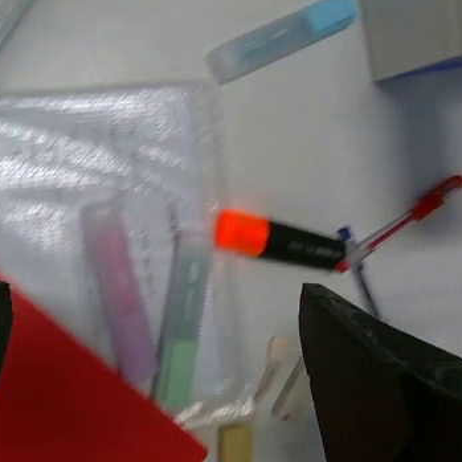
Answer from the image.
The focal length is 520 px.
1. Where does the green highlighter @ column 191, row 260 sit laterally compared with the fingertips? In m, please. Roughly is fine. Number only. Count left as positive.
-0.02
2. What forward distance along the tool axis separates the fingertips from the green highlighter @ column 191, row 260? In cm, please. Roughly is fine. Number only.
12
